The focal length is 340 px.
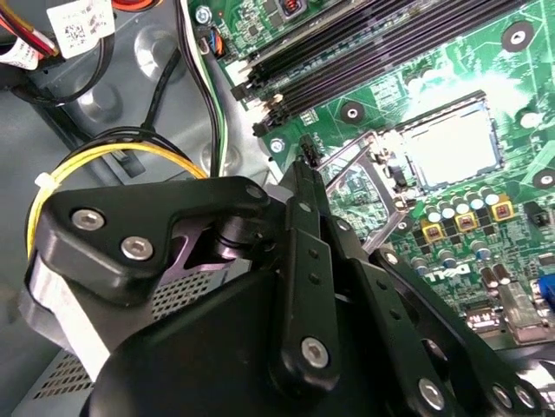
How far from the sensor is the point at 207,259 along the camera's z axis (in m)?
0.107

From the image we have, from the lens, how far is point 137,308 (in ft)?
0.240

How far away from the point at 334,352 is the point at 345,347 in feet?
0.042

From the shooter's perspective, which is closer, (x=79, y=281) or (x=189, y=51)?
(x=79, y=281)

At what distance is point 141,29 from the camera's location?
0.590ft

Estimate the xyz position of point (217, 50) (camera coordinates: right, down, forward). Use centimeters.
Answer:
(-2.7, -7.1, 15.7)

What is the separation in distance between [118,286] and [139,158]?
17.2 cm

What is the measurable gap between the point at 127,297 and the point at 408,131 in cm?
15.0

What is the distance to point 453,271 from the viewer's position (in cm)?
21.8

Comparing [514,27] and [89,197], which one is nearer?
[89,197]

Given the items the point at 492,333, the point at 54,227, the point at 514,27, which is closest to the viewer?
the point at 54,227

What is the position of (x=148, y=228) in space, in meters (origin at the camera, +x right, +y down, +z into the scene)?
(-0.030, 0.005, 0.079)

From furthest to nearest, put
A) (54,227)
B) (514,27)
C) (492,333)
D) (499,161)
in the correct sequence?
(492,333), (499,161), (514,27), (54,227)

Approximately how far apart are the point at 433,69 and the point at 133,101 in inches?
6.46

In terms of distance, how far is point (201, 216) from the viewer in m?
0.095

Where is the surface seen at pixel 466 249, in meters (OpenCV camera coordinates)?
(0.115, 0.026, 0.208)

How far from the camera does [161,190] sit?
0.305ft

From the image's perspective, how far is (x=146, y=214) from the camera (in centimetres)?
8.3

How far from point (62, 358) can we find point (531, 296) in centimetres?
26.1

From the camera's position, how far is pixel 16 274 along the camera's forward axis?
0.159 m

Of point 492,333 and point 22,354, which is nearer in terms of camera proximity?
point 22,354

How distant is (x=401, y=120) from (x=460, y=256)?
0.321 feet

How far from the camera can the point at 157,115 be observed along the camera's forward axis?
0.673 feet
